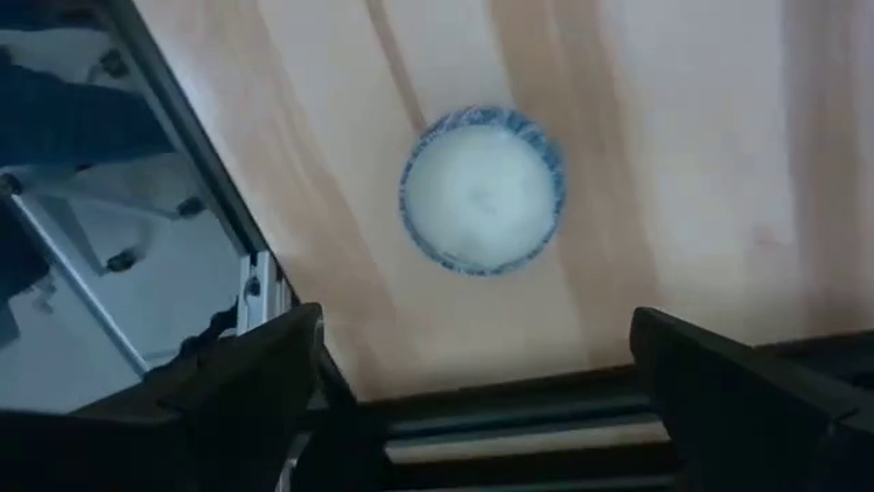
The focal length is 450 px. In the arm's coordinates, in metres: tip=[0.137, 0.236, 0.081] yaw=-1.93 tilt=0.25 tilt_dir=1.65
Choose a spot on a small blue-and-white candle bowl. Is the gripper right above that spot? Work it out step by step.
Small blue-and-white candle bowl: pixel (481, 187)
Spot straight below the gripper: (508, 204)
Gap right in the image ≈ -0.011 m
Gap up in the image ≈ 0.007 m
Image right, in the arm's axes = (cos(yaw), sin(yaw)) = (cos(-1.93), sin(-1.93)) = (-0.352, -0.936)
Image up, in the arm's axes = (-sin(yaw), cos(yaw)) = (0.936, -0.352)
Move = gap right · image right + gap up · image up = -0.011 · (-0.352, -0.936) + 0.007 · (0.936, -0.352) = (0.010, 0.008) m
New position = tip + move = (0.137, 0.236) + (0.010, 0.008) = (0.147, 0.244) m
Length of the move = √(0.010² + 0.008²) = 0.013 m
Lined up (within 0.02 m)? 0.013 < 0.02, so yes
